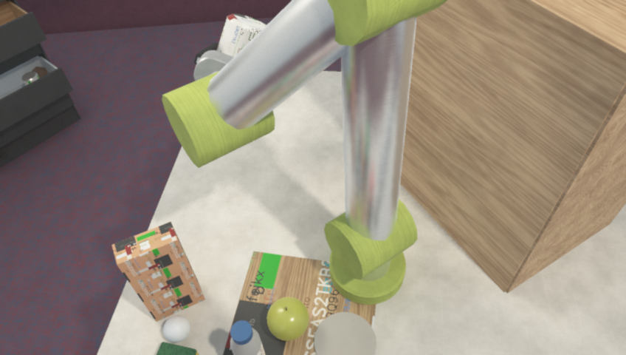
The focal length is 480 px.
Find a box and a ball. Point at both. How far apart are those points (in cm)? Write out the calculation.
Box: pixel (159, 271), depth ≈ 72.1 cm
Ball: pixel (176, 328), depth ≈ 76.3 cm
Offset across the image ≈ 10.1 cm
Depth offset = 76.3 - 72.1 = 4.2 cm
Straight-line distance = √(offset across the image² + depth offset²) = √(10.1² + 4.2²) = 10.9 cm
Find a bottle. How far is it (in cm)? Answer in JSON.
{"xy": [245, 339], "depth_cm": 65.7}
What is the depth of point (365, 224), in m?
0.69
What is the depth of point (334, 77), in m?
1.22
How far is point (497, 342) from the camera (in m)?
0.77
